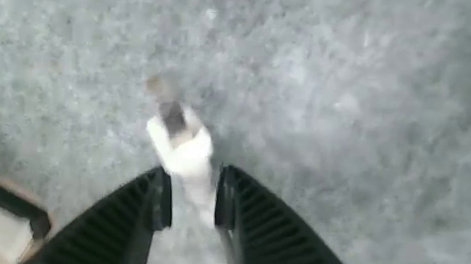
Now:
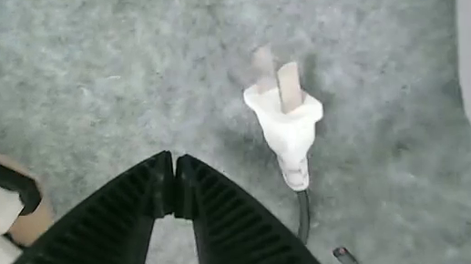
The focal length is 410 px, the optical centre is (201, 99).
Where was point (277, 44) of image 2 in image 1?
[324, 106]
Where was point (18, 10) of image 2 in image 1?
[48, 46]
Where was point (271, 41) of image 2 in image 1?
[317, 103]
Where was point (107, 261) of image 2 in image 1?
on the gripper
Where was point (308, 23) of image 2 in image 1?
[359, 89]
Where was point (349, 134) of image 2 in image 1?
[388, 203]
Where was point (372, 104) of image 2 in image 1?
[418, 176]
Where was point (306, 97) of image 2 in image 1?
moved
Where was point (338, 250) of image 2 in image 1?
out of view
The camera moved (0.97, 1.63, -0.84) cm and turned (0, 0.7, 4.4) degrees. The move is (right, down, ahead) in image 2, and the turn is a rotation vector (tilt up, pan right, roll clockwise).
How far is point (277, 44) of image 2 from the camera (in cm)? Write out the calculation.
In image 1: (324, 106)
Lens distortion: small
With the camera's turn undone = (324, 106) rotated by (0, -0.7, -4.4) degrees = (319, 97)
Disparity in y = 97 - 44 = 53 px
Pixels from centre = 97 - 99 = -2 px
Depth = (focal length * move down - pixels from centre * move ahead) / disparity = (410 * 1.63 - (-2) * (-0.84)) / 53 = (668.3 - 1.68) / 53 = 666.62 / 53 = 12.6 cm
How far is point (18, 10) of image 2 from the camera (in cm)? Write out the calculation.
In image 1: (48, 46)
Lens distortion: small
With the camera's turn undone = (48, 46) rotated by (0, -0.7, -4.4) degrees = (39, 58)
Disparity in y = 58 - 10 = 48 px
Pixels from centre = 58 - 99 = -41 px
Depth = (focal length * move down - pixels from centre * move ahead) / disparity = (410 * 1.63 - (-41) * (-0.84)) / 48 = (668.3 - 34.44) / 48 = 633.86 / 48 = 13.2 cm
